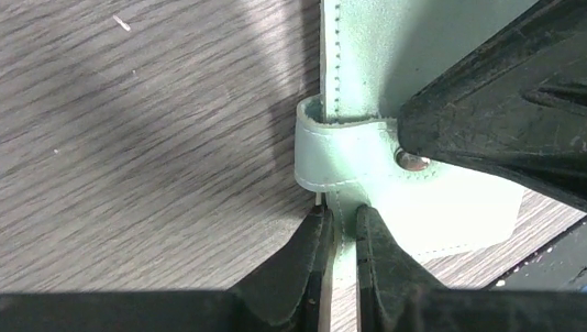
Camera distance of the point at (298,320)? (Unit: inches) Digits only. 2.8
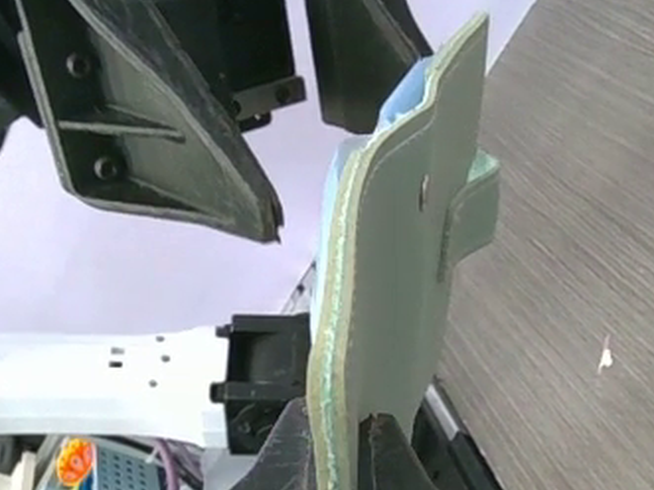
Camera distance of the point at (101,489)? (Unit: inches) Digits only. 35.1
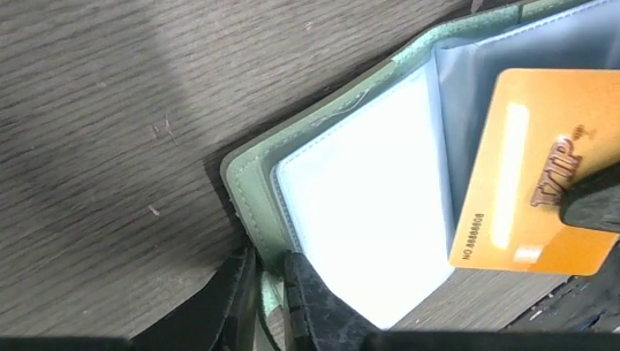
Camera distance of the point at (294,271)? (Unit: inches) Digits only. 4.8
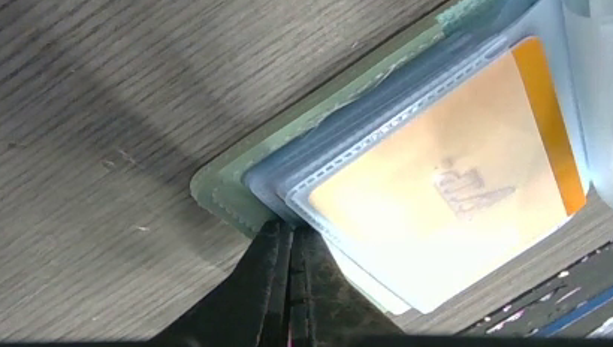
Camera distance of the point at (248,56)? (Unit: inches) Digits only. 4.3
